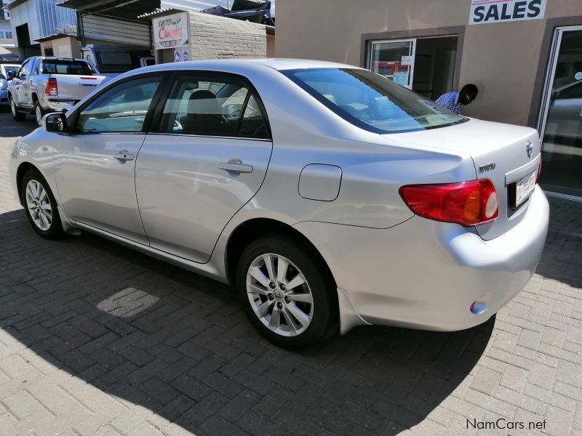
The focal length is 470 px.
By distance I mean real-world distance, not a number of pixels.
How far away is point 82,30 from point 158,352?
2146cm

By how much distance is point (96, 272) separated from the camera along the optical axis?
3.98 meters

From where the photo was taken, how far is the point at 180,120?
330 centimetres

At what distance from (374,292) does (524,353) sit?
1205 mm

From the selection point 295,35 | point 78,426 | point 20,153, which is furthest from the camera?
point 295,35

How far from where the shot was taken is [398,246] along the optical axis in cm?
228

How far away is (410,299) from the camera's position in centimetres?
235

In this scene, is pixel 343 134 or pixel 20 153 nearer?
pixel 343 134

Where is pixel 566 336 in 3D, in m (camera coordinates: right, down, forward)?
(1.80, 0.78, 3.11)

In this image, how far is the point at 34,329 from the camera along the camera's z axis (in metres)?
3.13

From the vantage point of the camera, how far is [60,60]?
44.0 ft

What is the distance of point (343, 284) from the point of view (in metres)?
2.51

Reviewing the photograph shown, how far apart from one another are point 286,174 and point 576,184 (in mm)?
5712

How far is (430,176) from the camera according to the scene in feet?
7.25

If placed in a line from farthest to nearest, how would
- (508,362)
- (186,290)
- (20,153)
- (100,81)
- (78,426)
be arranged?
1. (100,81)
2. (20,153)
3. (186,290)
4. (508,362)
5. (78,426)

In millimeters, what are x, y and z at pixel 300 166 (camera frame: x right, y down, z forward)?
(53, -278, 2568)

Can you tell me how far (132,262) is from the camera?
4191 mm

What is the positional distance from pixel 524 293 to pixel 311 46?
6.65 metres

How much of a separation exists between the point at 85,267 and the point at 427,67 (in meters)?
7.29

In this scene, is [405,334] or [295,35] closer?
[405,334]

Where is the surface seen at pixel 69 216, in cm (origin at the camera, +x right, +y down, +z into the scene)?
(-199, -2, 427)

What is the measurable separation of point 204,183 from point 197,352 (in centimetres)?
105
